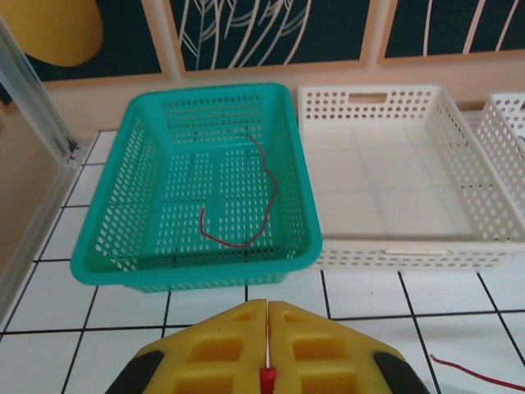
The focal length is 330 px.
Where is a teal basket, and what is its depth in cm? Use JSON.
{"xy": [184, 156], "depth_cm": 58.7}
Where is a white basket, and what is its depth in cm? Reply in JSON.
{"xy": [411, 193], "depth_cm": 50.3}
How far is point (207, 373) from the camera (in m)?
0.059
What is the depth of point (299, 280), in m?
0.420
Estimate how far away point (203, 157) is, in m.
0.583
